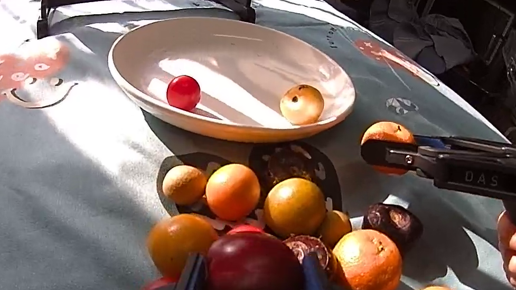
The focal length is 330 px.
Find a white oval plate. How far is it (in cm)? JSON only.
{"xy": [241, 65], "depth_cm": 37.1}
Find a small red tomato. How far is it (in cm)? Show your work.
Position in the image: (183, 91)
Edge pixels: (167, 89), (200, 96)
Size in pixels = √((200 − 167)² + (96 − 89)²) = 34 px
True size ≈ 2.9 cm
Distance from the camera = focal length × true size / size in pixels = 330 × 2.9 / 34 = 28.1 cm
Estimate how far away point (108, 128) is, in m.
0.248
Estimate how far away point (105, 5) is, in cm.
47.7
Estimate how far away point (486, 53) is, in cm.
109.3
